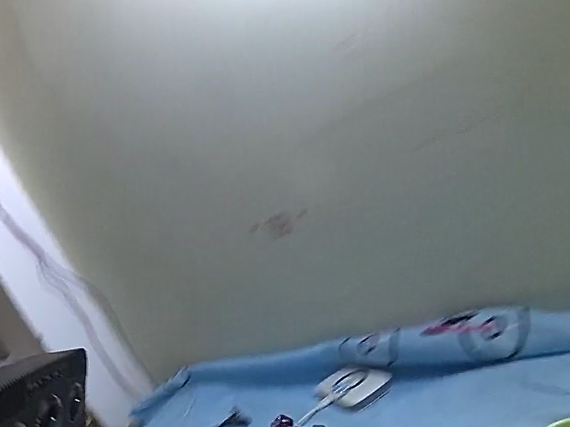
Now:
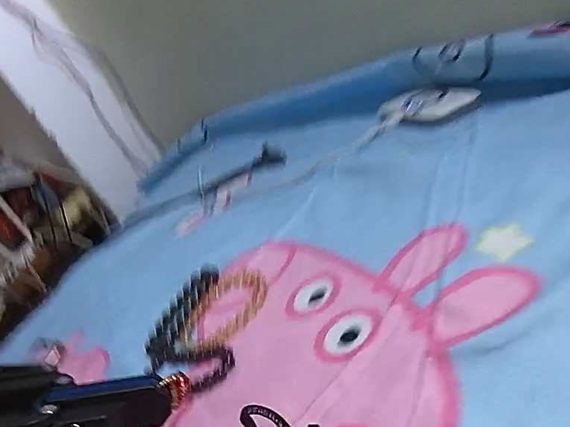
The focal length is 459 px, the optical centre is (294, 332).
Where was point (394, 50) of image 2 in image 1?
[329, 335]
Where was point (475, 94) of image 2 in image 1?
[387, 377]
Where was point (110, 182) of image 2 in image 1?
[107, 405]
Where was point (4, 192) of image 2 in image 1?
hidden
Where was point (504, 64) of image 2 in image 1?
[406, 355]
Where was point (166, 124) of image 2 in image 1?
[156, 363]
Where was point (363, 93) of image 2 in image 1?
[308, 368]
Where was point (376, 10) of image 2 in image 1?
[314, 304]
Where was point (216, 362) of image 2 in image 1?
out of view
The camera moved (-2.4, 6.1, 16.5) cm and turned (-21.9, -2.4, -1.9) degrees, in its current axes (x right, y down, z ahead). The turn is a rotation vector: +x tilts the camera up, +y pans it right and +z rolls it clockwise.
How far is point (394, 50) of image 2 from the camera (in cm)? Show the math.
Match in image 1: (329, 335)
Lens distortion: too large to triangulate
Depth ~ 37.6 cm
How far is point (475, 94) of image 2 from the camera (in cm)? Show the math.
Match in image 1: (387, 377)
Lens distortion: too large to triangulate
Depth ~ 32.3 cm
